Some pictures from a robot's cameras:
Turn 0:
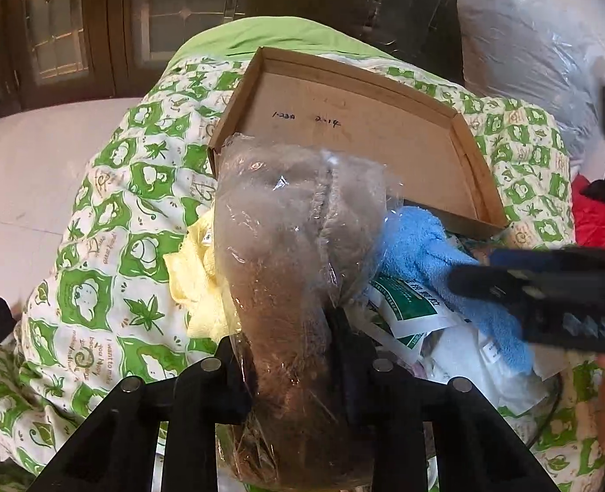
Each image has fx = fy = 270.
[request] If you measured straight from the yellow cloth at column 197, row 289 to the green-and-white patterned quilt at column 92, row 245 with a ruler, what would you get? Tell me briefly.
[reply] I get 0.086m.
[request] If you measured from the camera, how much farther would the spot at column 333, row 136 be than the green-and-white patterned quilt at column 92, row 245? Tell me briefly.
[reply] The spot at column 333, row 136 is farther by 0.123m.
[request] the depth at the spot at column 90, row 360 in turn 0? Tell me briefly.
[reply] 0.109m.
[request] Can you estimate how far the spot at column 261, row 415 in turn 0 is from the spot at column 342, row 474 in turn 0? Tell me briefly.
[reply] ~0.035m
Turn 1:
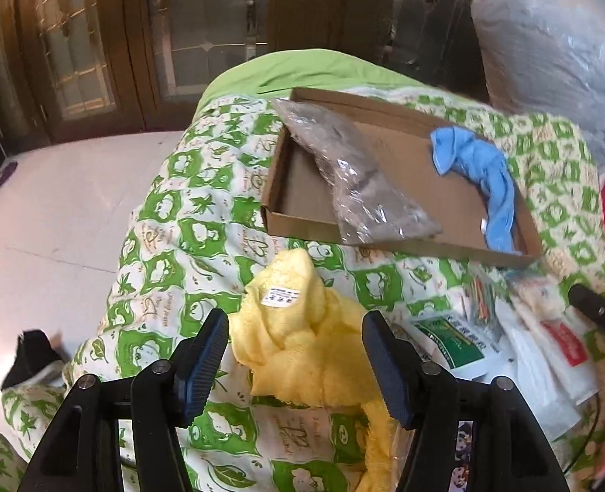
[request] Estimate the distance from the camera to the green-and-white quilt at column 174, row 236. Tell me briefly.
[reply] About 0.205m.
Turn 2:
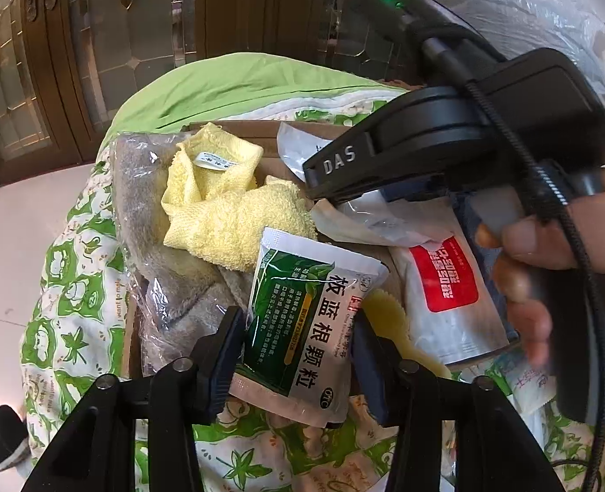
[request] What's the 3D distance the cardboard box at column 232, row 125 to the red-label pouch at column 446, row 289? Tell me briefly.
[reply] Looks like 0.206m.
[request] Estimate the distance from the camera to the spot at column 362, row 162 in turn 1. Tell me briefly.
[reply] It's about 0.194m away.
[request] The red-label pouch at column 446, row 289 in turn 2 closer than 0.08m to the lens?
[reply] no
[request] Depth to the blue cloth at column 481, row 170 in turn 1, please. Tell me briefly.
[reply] Estimated at 0.261m.
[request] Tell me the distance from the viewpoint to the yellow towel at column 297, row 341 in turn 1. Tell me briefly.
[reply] Close to 0.139m.
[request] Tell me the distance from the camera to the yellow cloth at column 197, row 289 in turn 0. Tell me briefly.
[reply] It's about 0.133m away.
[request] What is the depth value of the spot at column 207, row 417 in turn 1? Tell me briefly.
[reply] Around 0.129m.
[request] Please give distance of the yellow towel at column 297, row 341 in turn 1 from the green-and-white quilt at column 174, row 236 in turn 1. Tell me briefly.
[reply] Roughly 0.136m.
